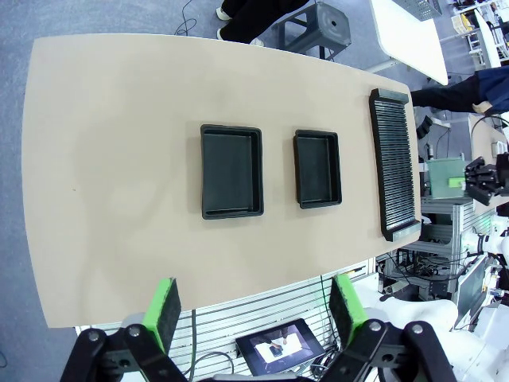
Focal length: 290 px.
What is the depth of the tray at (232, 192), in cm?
63.0
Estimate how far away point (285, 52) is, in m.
0.680
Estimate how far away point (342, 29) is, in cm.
142.7
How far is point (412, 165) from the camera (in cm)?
93.5
